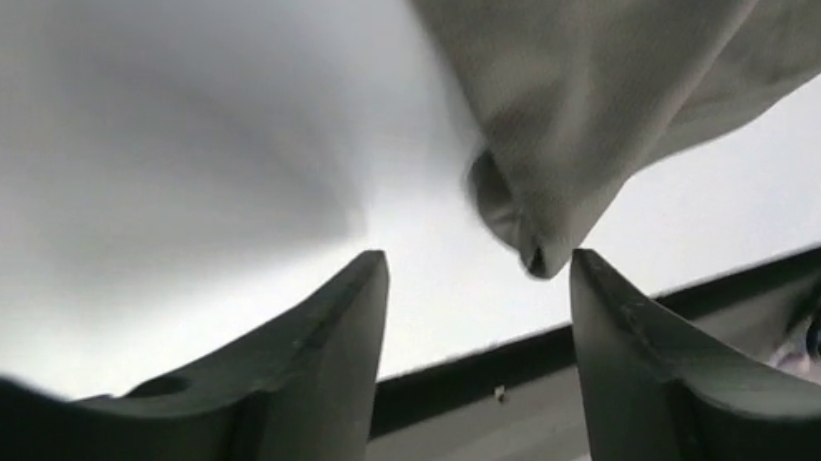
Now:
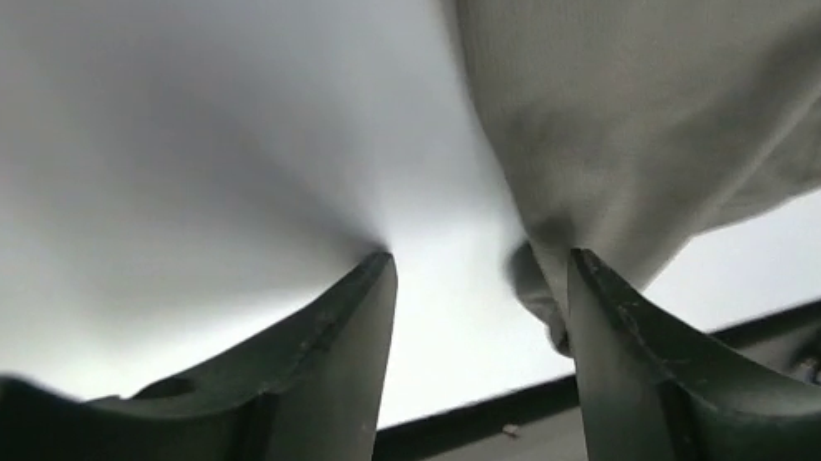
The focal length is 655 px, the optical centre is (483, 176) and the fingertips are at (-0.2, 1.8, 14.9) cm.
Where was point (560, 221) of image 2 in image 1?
[519, 113]
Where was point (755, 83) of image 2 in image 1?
out of view
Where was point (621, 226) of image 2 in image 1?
[582, 123]
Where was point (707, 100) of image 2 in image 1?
out of view
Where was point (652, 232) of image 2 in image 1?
[615, 130]
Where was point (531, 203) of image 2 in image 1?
[482, 92]
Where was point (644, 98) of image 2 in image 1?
out of view
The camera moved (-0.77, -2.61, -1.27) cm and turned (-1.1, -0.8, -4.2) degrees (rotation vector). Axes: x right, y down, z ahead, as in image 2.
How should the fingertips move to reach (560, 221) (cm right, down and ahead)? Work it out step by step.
In image 1: (519, 113)
Lens distortion: small
With the camera's turn undone = (519, 113) rotated by (1.1, 0.8, 4.2) degrees = (533, 103)
Disparity in y = 103 - 221 = -118 px
Pixels from centre = 103 - 176 = -73 px
Depth = (focal length * move down - pixels from centre * move ahead) / disparity = (655 * (-2.61) - (-73) * (-1.27)) / (-118) = (-1709.55 - 92.71) / (-118) = -1802.26 / (-118) = 15.3 cm
Right of the camera = (x - centre x) * depth / focal length = (560 - 483) * 15.3 / 655 = 1.8 cm
Down from the camera = (y - centre y) * depth / focal length = (221 - 176) * 15.3 / 655 = 1.1 cm
From the fingertips = (right, down, depth) - fingertips = (1.8, 1.1, 15.3) - (-0.2, 1.8, 14.9) = (2.0, -0.7, 0.4) cm
Between the fingers? maybe
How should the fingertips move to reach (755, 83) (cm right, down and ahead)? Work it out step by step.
In image 1: out of view, so can't triangulate
Depth by eye ≈ 15.5 cm
Right of the camera = (x - centre x) * depth / focal length = (755 - 483) * 15.5 / 655 = 6.4 cm
Down from the camera = (y - centre y) * depth / focal length = (83 - 176) * 15.5 / 655 = -2.2 cm
From the fingertips = (right, down, depth) - fingertips = (6.4, -2.2, 15.5) - (-0.2, 1.8, 14.9) = (6.6, -4.0, 0.6) cm
Between the fingers? no
